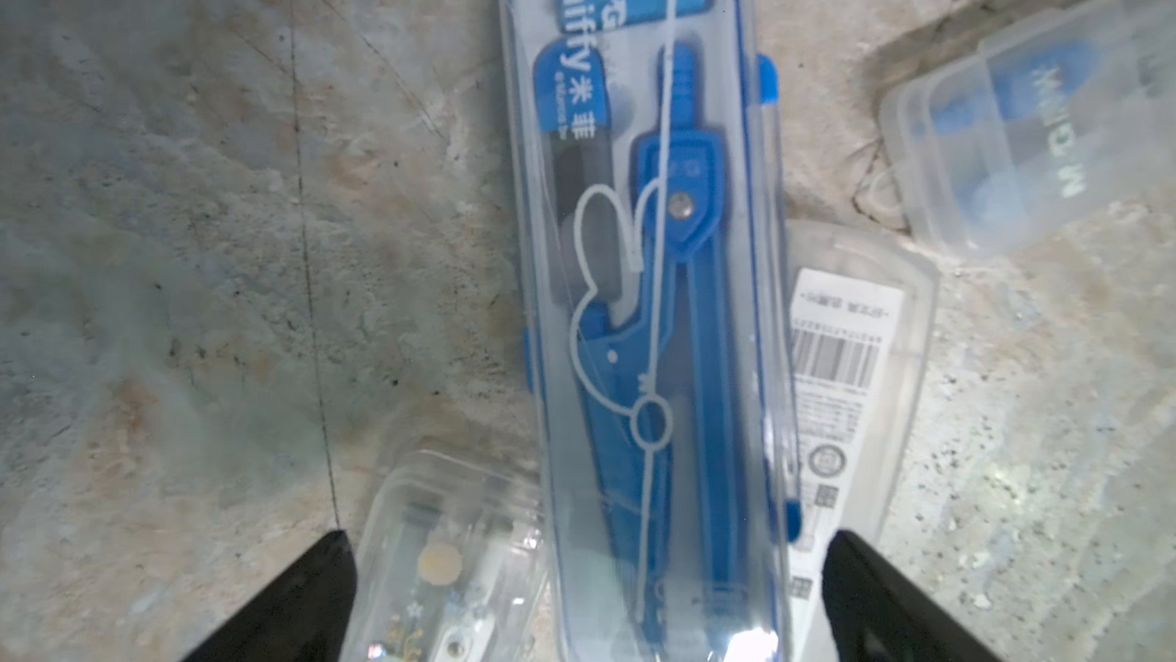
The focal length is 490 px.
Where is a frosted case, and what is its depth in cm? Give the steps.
Position in the image: (1081, 124)
Opposite edges: (1079, 3), (1157, 181)
Apparent size = sqrt((1157 - 1079)^2 + (181 - 3)^2) = 194 px
Real size: about 4.3 cm
Distance from the camera = focal length * real size / apparent size = 490 * 4.3 / 194 = 10.9 cm
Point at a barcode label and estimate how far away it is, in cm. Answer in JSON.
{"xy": [845, 367], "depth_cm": 11.0}
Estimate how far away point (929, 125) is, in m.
0.109
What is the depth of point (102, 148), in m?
0.115
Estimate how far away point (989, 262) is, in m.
0.127
